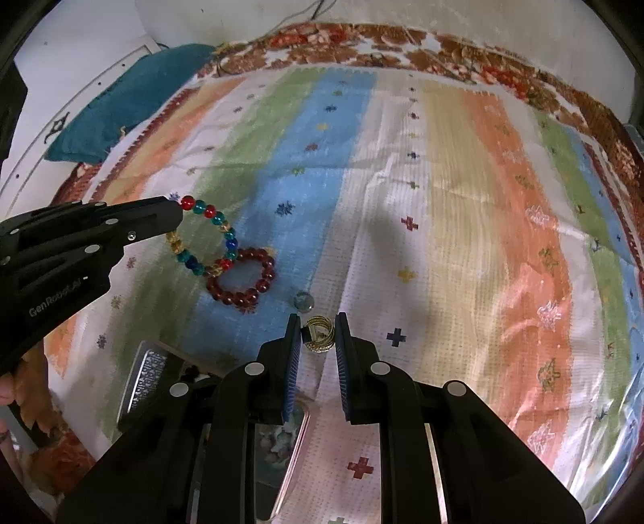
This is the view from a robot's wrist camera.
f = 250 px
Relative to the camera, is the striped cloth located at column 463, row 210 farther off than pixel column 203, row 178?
no
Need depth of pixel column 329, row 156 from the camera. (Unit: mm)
approximately 308 mm
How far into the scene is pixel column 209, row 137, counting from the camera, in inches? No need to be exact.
approximately 15 in
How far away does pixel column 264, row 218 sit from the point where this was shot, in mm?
approximately 278 mm
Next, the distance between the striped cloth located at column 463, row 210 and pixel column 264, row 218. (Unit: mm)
approximately 229 mm
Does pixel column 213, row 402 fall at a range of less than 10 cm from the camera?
yes
